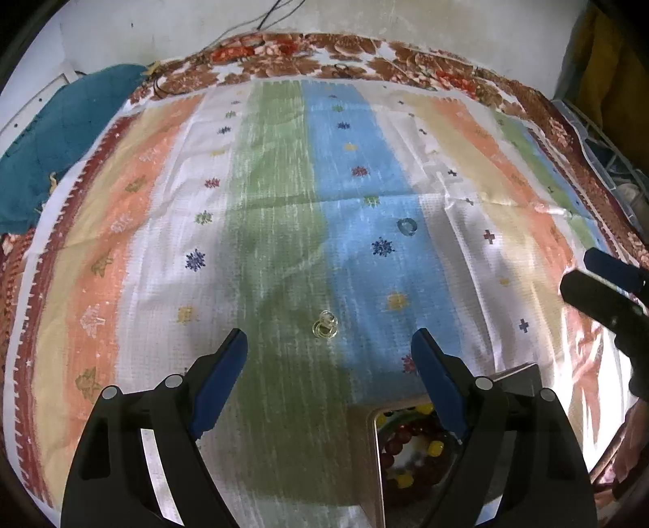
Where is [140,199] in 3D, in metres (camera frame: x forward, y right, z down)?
(0.253, -0.250, -0.091)

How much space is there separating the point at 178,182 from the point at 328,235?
0.214 metres

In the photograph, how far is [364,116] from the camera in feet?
1.224

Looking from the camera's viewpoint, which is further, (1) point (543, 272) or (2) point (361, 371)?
(1) point (543, 272)

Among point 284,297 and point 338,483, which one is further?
point 284,297

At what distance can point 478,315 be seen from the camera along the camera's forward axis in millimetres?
214

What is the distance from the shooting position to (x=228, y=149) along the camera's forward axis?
0.305 metres

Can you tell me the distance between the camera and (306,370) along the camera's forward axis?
0.181 m

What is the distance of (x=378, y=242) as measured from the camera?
0.819ft

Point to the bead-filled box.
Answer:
(367, 455)

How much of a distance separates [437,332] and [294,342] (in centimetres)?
12.7

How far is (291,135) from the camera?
12.94 inches

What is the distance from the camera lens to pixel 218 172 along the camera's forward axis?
0.928 ft

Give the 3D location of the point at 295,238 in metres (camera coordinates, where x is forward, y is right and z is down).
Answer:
(0.245, -0.034, -0.029)

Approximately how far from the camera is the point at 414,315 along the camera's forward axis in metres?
0.214

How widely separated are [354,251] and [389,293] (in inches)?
2.10

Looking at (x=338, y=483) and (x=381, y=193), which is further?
(x=381, y=193)

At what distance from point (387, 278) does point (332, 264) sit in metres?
0.053
